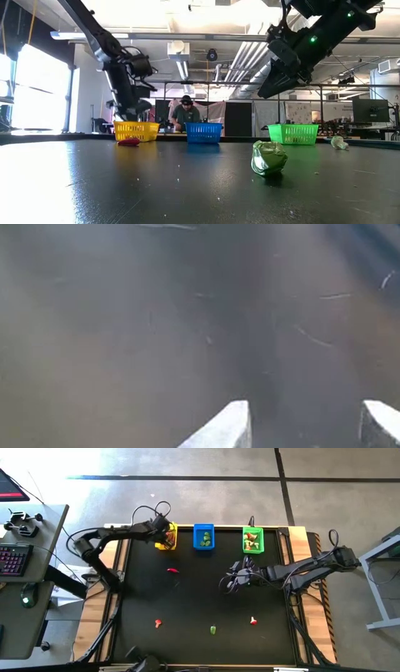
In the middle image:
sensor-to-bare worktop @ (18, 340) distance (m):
0.261
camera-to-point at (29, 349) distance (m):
0.257
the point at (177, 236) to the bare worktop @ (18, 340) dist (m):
0.107
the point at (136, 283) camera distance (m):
0.274
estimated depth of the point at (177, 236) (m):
0.290
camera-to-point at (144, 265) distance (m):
0.281
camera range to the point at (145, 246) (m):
0.288
